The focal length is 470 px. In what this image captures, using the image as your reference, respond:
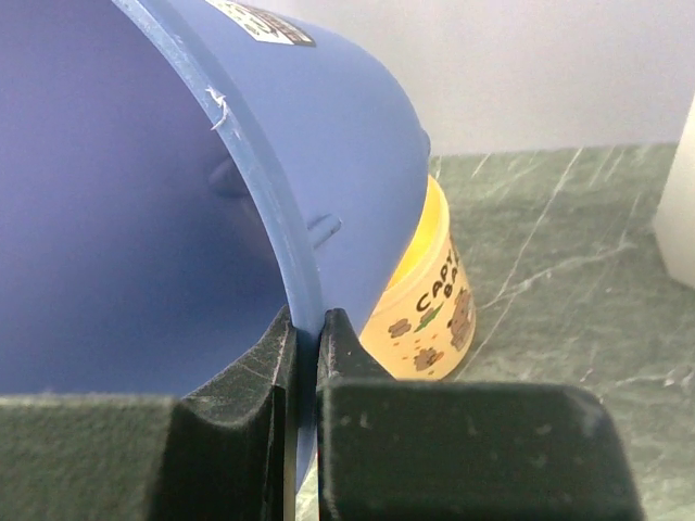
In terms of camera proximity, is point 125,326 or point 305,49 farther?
point 125,326

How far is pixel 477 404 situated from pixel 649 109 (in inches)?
32.38

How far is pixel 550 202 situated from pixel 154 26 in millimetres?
734

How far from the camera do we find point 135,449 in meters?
0.031

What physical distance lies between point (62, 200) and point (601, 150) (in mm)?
777

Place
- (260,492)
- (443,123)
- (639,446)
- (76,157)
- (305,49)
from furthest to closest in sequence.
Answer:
(443,123) → (639,446) → (76,157) → (305,49) → (260,492)

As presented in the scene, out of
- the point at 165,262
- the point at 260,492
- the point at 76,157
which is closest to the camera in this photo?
the point at 260,492

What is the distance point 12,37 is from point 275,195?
159 millimetres

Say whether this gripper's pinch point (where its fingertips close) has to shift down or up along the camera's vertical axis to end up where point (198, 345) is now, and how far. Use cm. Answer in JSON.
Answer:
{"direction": "down", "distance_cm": 2.7}

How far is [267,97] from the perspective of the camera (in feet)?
0.403

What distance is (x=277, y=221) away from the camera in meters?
0.113

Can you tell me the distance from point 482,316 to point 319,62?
22.50 inches

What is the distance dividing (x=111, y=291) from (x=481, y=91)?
699mm

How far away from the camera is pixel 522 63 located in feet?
2.332

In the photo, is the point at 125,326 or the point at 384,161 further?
the point at 125,326

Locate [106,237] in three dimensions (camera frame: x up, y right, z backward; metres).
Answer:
(0.012, -0.127, -0.245)

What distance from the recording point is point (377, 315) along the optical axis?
47.1 cm

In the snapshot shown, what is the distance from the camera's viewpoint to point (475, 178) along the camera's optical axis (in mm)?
838

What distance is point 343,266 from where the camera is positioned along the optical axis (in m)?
0.142

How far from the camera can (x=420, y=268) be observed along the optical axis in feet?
1.521

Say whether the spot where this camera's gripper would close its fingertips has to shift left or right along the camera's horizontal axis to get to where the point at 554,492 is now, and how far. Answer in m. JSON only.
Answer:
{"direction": "right", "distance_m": 0.023}

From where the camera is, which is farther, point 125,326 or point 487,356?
point 487,356

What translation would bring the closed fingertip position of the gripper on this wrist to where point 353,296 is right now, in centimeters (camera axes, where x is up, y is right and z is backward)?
(0.6, 1.1, -0.2)

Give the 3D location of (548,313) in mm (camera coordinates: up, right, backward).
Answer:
(-71, 271, -640)

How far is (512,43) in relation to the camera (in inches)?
27.22

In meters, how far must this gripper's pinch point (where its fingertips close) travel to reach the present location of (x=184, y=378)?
0.122

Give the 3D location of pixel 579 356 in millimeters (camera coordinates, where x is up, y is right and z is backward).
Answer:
(-119, 288, -591)
